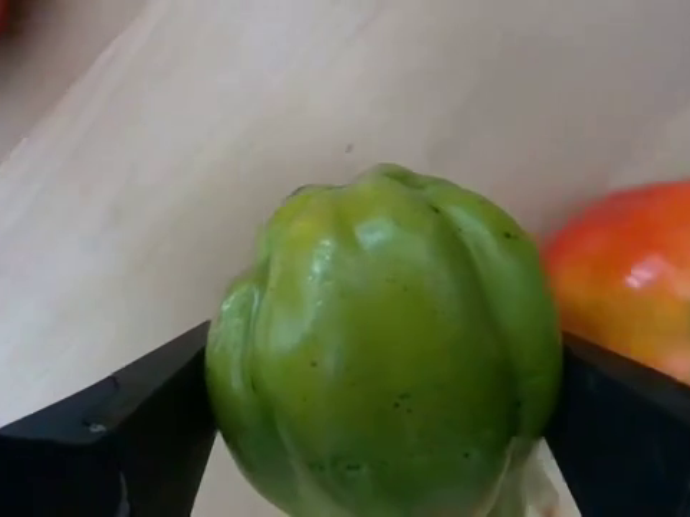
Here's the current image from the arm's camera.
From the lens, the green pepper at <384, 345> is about 7 cm away.
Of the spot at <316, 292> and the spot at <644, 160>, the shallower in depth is the spot at <316, 292>.
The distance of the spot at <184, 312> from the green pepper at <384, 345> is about 9 cm.
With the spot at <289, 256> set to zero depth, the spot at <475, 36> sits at 6 cm.
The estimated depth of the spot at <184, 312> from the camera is 14 cm.
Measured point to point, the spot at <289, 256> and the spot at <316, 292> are 1 cm apart.
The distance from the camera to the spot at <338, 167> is 14 cm.
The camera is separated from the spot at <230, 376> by 8 cm.
